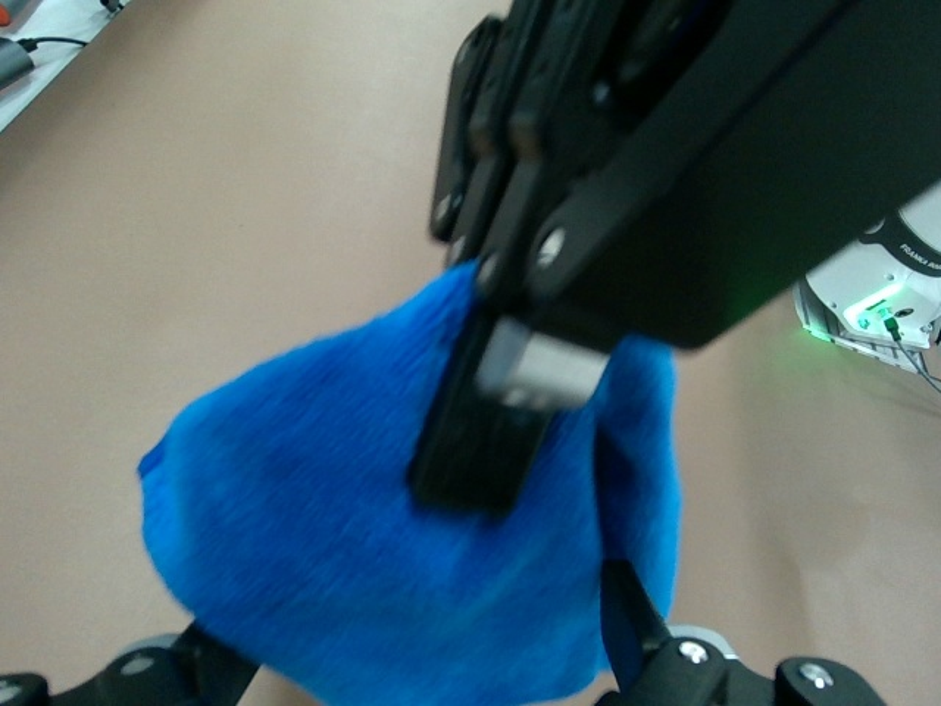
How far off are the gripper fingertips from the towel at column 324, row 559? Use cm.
6.8cm

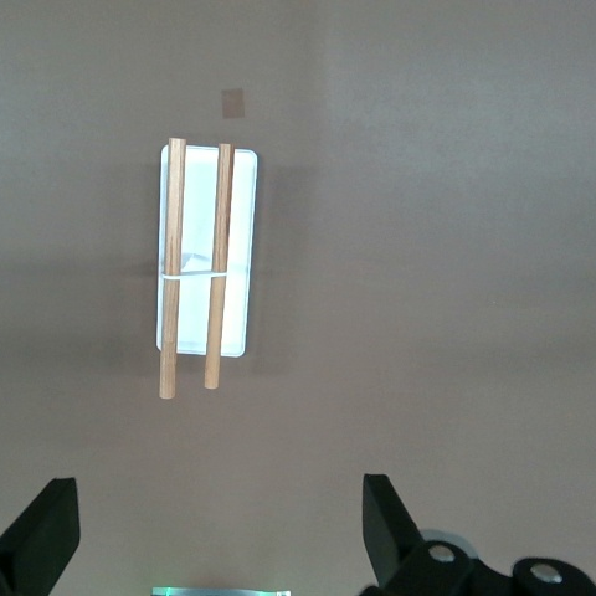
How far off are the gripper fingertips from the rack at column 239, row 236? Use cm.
41.0cm

